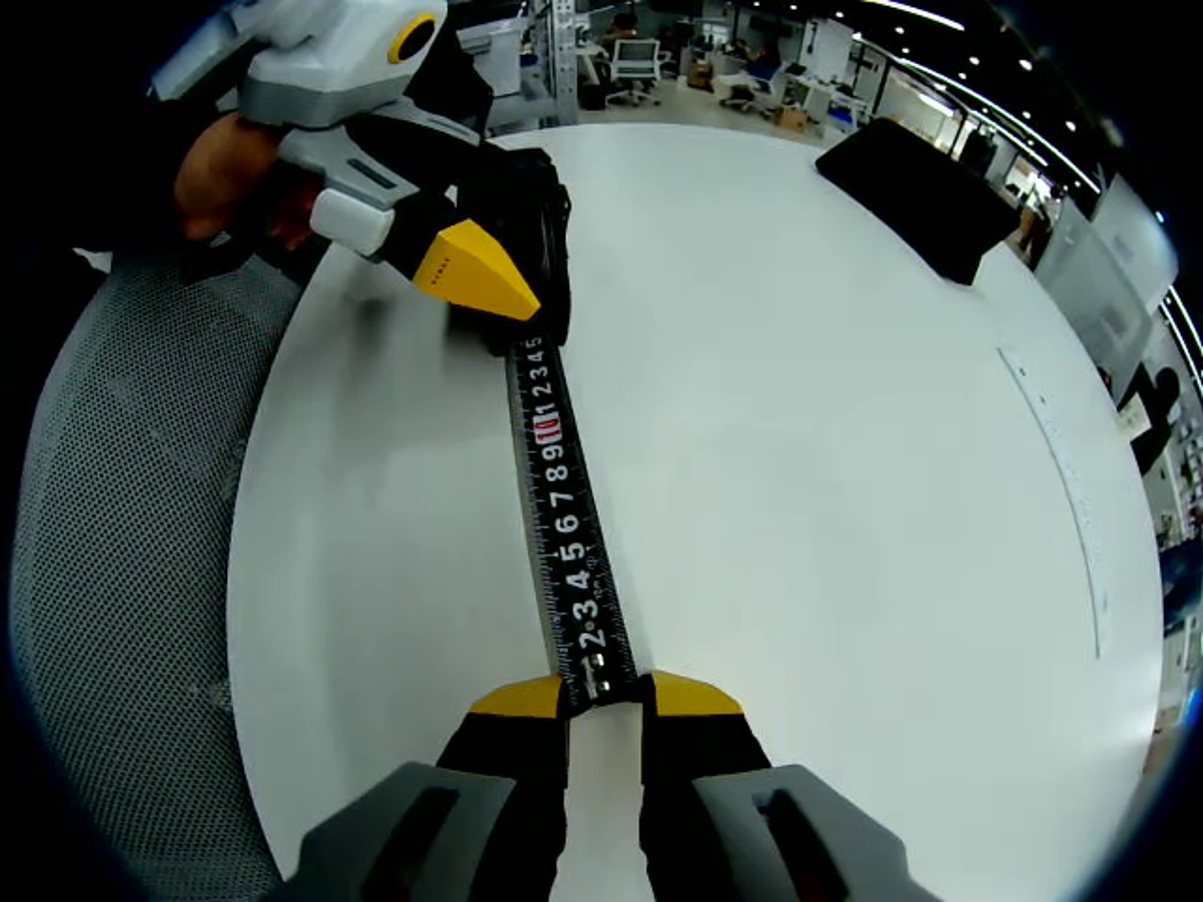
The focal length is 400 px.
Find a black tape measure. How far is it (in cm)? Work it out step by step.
Pixel: (574, 581)
Edge pixels: (528, 531), (596, 515)
Span in pixels = √((596 − 528)² + (531 − 515)²) = 70 px
Physical span ≈ 2.2 cm
Distance = focal length × physical span ÷ span in pixels = 400 × 2.2 ÷ 70 = 12.6 cm
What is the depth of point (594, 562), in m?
0.120
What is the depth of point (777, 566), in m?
0.140
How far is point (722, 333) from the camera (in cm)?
18.5
